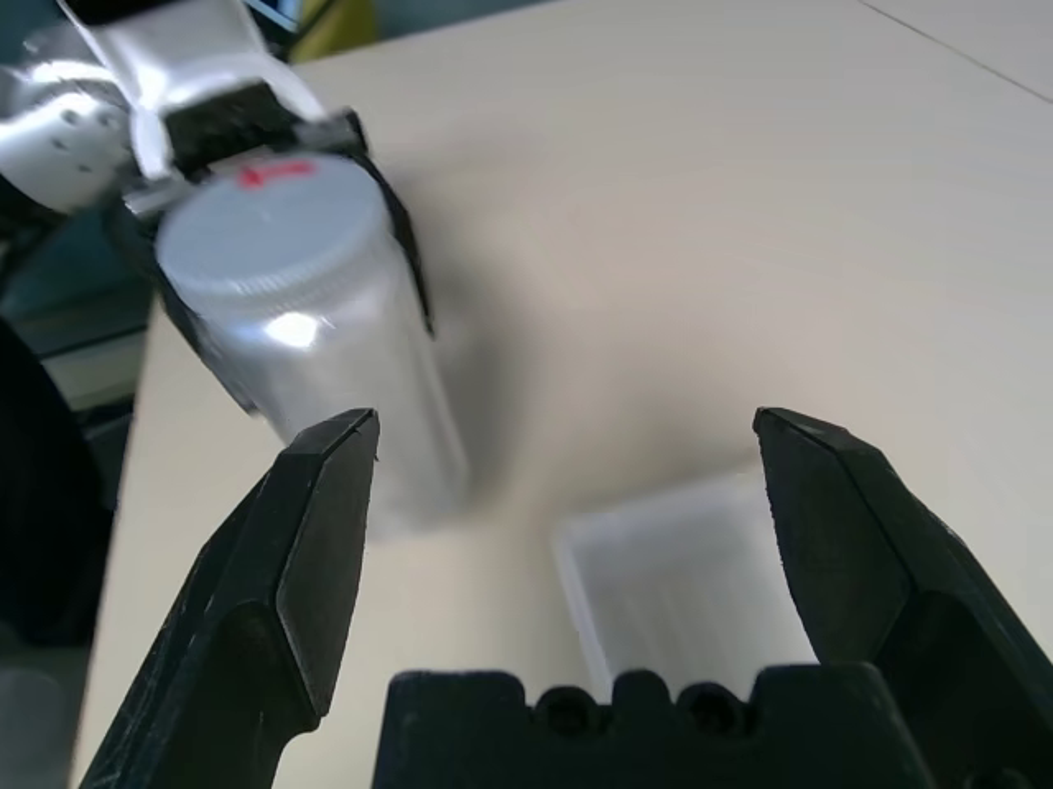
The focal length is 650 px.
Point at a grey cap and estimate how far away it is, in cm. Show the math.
Location: (272, 234)
Endpoints: (167, 275), (383, 195)
Size in pixels = √((383 - 167)² + (275 - 195)²) = 230 px
Actual size ≈ 5.1 cm
Distance = focal length × actual size / size in pixels = 650 × 5.1 / 230 = 14.4 cm
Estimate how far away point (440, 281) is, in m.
0.387
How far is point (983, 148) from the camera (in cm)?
39.4
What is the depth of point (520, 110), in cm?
51.4
